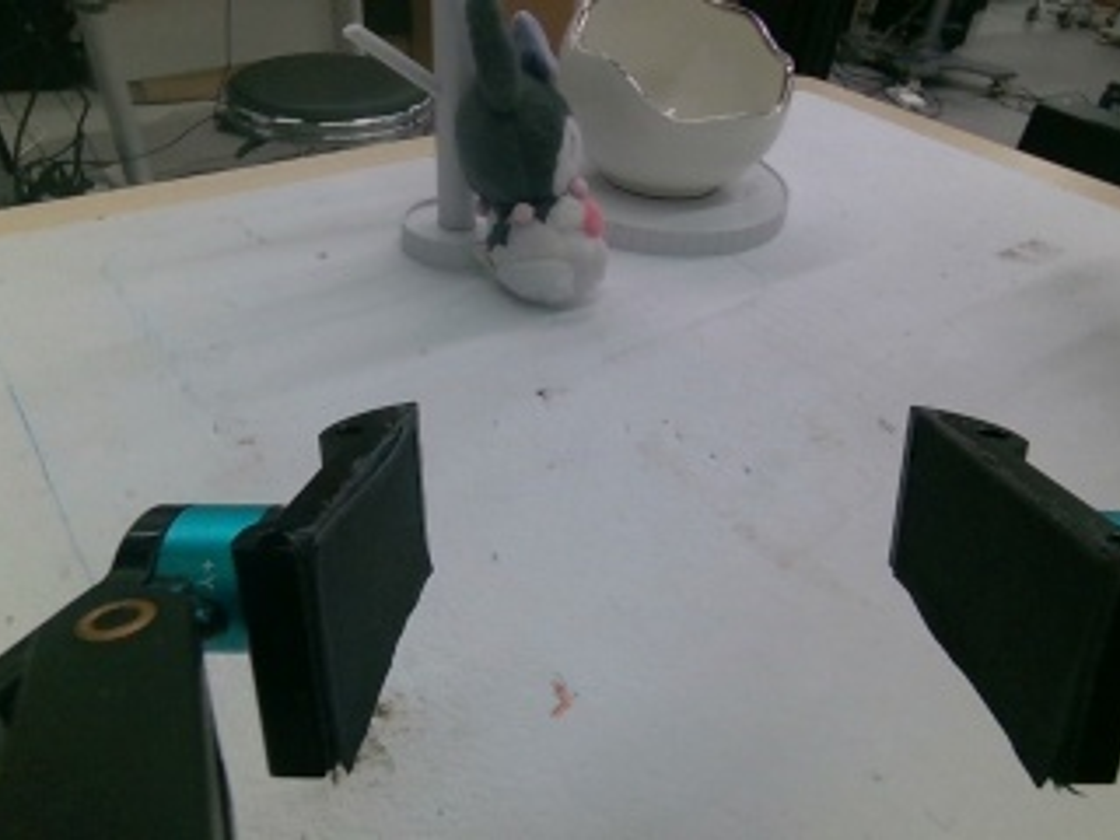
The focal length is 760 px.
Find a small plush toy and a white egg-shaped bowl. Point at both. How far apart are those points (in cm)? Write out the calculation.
Small plush toy: pixel (544, 250), depth ≈ 34.4 cm
White egg-shaped bowl: pixel (677, 71), depth ≈ 48.0 cm
Offset in the image plane ≈ 16.3 cm
Depth offset = 48.0 − 34.4 = 13.6 cm
Distance = √(offset in the image plane² + depth offset²) = √(16.3² + 13.6²) = 21.2 cm
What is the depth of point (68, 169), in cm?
167.8
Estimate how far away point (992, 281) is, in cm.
43.8
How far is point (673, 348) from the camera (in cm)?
35.0
